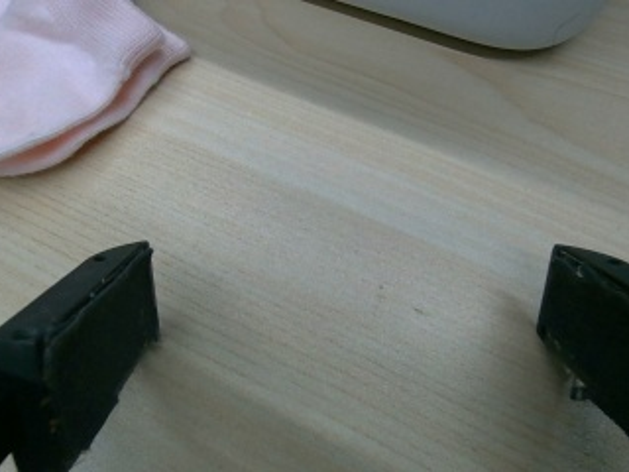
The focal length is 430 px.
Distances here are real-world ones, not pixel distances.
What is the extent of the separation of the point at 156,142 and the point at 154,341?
0.059 m

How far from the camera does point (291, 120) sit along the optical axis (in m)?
0.128

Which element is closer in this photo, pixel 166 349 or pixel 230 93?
pixel 166 349

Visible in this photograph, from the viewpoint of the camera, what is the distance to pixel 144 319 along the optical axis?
0.081 m

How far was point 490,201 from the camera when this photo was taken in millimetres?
115

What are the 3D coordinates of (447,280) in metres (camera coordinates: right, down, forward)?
(0.032, 0.011, 0.105)

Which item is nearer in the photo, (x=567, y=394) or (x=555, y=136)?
(x=567, y=394)

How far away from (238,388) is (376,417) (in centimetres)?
3.0

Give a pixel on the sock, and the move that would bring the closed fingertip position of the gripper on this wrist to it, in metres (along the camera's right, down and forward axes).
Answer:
(18, 81), offset (-0.096, -0.055, 0.013)

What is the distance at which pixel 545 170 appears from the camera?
0.120 metres

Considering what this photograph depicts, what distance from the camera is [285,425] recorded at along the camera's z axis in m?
0.089

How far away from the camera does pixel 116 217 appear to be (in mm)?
112

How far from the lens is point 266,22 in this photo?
0.149 m

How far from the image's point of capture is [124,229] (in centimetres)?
11.1

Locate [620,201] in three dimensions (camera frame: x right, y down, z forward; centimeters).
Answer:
(8.3, -0.9, 11.6)

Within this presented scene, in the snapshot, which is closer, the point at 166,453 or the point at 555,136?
the point at 166,453

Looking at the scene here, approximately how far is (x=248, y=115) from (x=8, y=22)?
0.084m

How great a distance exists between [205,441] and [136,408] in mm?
17
